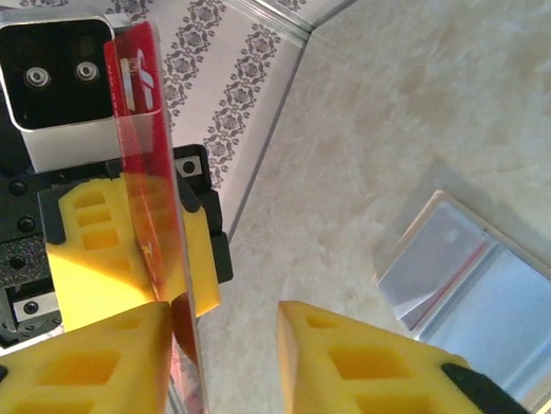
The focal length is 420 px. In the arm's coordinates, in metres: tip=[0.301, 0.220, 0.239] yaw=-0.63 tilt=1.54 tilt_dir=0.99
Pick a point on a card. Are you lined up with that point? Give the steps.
Card: at (146, 161)
Where the gripper would land, going straight down: right of the picture
Gap right in the picture ≈ 0.020 m (as if seen from straight overhead; perspective puts the point's pixel left of the landing spot)
Gap up in the picture ≈ 0.015 m
Picture right, in the arm's axes = (cos(yaw), sin(yaw)) = (cos(-0.63), sin(-0.63)) = (0.808, -0.589)
Picture up, in the arm's axes = (-sin(yaw), cos(yaw)) = (0.589, 0.808)
Move = gap right * picture right + gap up * picture up = 0.020 * (0.808, -0.589) + 0.015 * (0.589, 0.808) = (0.025, 0.000) m
Target = tip + move = (0.301, 0.220) + (0.025, 0.000) = (0.326, 0.220) m
Length of the move = sqrt(0.025^2 + 0.000^2) = 0.025 m
Lined up (within 0.02 m)? 0.025 >= 0.02, so no
